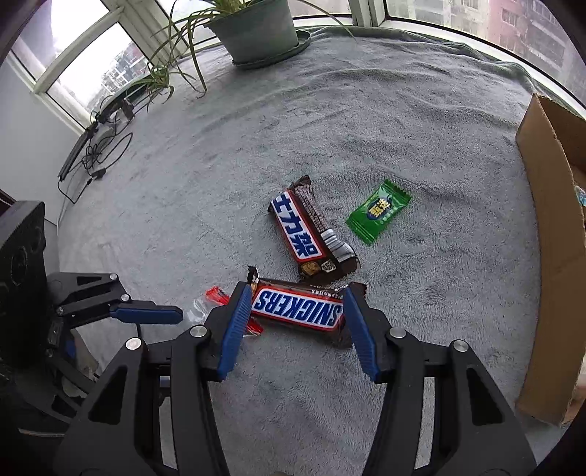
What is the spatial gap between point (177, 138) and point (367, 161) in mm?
272

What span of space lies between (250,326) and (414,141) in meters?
0.197

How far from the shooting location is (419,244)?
13.5 centimetres

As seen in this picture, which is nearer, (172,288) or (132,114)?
(172,288)

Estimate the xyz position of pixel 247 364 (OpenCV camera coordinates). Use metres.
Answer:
(-0.033, 0.094, 0.137)

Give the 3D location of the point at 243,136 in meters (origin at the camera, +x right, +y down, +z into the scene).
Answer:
(-0.056, -0.106, 0.231)

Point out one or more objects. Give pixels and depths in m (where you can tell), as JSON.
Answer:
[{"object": "open cardboard box", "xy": [549, 256]}, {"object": "grey blanket", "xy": [256, 147], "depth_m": 0.216}, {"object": "green candy", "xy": [378, 212], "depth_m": 0.147}]

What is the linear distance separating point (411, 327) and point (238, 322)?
0.337 ft

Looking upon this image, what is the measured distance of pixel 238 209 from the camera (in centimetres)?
19.1

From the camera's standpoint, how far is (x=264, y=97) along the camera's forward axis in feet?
0.824

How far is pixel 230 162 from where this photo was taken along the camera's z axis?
22.0 cm

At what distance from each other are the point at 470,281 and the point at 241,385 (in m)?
0.174

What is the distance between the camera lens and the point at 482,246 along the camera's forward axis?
0.117 metres

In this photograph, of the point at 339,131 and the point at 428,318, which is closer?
the point at 428,318

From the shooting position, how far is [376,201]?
0.496ft

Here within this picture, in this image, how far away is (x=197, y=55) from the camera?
1.627 feet

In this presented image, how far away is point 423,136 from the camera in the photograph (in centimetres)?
16.4

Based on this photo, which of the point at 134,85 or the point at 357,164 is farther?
the point at 134,85
